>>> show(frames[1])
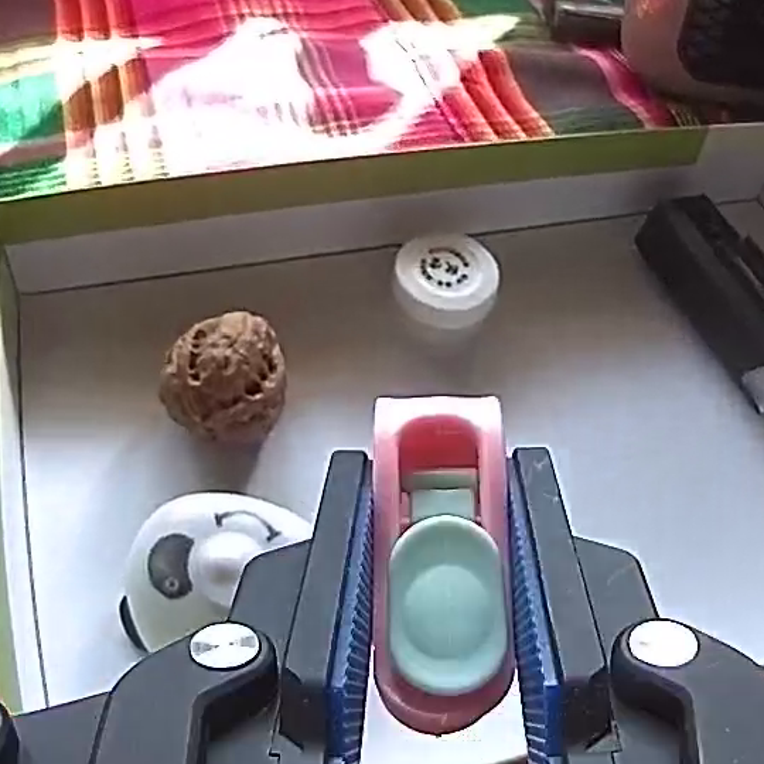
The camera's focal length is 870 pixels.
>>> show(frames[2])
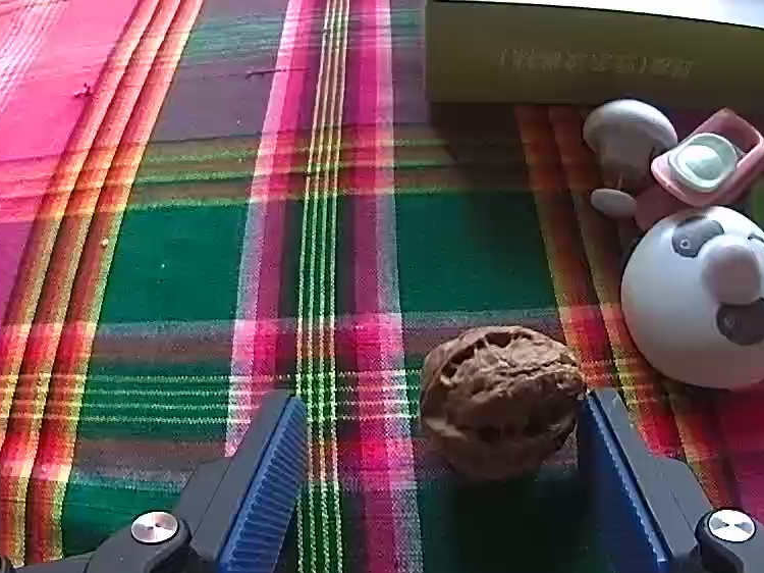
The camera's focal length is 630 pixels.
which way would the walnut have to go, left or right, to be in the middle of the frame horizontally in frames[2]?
left
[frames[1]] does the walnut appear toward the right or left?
left
